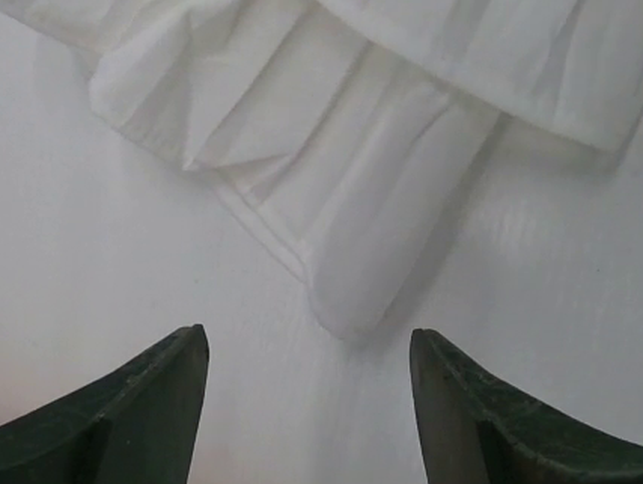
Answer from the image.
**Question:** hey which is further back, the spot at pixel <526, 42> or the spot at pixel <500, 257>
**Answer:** the spot at pixel <500, 257>

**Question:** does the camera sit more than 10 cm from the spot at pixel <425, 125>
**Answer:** yep

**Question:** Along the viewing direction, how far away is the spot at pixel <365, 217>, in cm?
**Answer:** 21.6 cm

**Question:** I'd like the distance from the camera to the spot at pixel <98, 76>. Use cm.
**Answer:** 21.8 cm

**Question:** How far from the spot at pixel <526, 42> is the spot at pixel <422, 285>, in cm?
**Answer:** 8.6 cm

